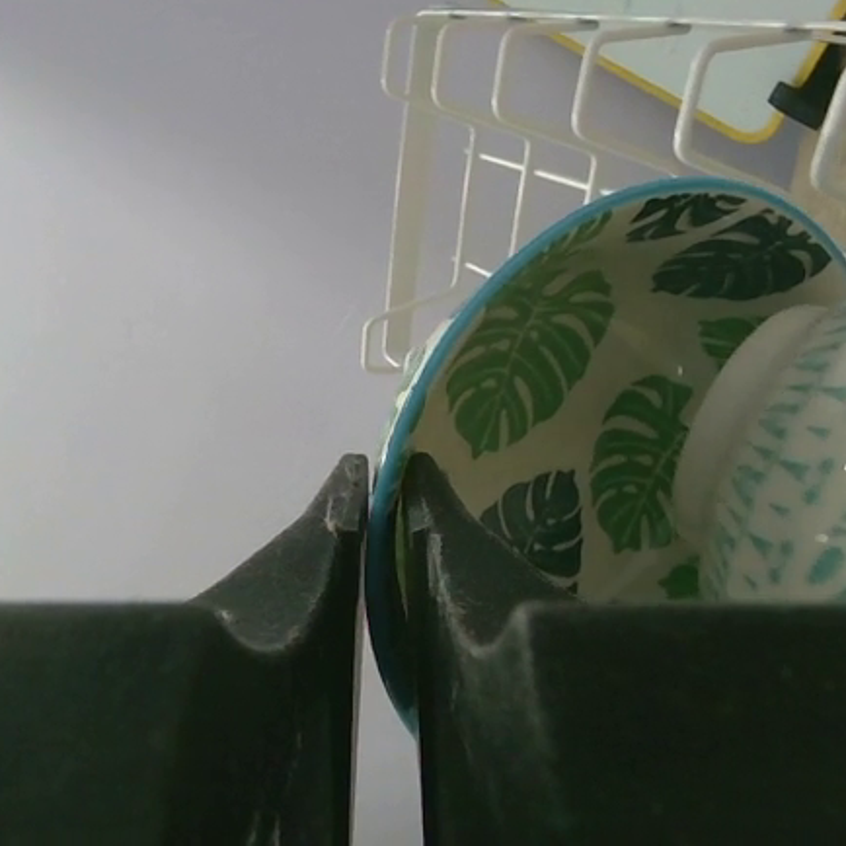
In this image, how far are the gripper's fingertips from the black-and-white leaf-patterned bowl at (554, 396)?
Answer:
approx 4.8 cm
